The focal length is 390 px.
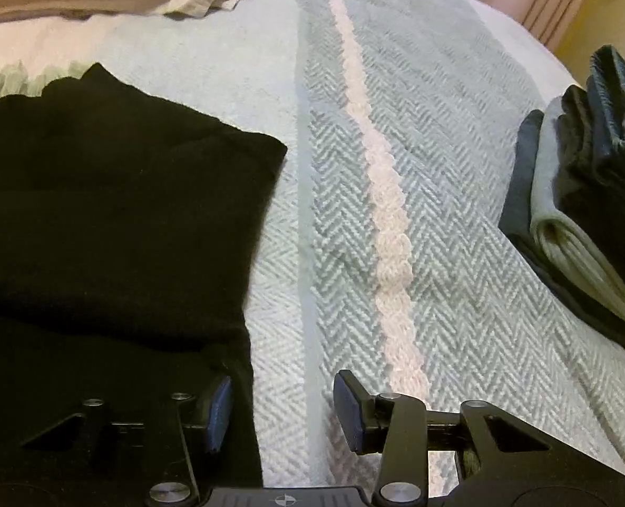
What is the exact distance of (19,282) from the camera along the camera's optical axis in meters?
0.13

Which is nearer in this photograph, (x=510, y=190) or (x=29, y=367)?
(x=29, y=367)

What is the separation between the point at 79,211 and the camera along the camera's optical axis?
0.17 m

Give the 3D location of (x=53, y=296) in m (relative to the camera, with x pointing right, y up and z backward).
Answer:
(-0.108, -0.017, -0.138)

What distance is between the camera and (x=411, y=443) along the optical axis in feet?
0.24

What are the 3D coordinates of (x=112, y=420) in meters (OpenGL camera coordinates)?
(-0.045, -0.038, -0.076)

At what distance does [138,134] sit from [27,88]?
0.11m

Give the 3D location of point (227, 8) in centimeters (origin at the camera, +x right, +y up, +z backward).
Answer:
(-8.3, 26.7, -35.7)

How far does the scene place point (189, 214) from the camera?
0.19 meters

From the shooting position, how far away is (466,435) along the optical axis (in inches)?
3.09

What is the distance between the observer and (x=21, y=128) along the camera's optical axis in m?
0.19

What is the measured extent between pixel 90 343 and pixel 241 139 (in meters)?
0.14

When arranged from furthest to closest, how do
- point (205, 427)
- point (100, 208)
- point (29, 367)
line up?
point (100, 208), point (29, 367), point (205, 427)

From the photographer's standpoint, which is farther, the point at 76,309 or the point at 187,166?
the point at 187,166

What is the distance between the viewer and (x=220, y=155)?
213 mm

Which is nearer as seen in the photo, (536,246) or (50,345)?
(50,345)

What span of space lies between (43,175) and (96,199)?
4.0cm

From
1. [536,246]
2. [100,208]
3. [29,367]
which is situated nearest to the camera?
[29,367]

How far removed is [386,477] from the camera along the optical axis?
6.0cm

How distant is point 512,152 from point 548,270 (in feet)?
0.47

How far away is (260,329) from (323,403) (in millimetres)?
46

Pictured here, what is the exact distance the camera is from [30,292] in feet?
0.44

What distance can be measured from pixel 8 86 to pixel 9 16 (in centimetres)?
21.5
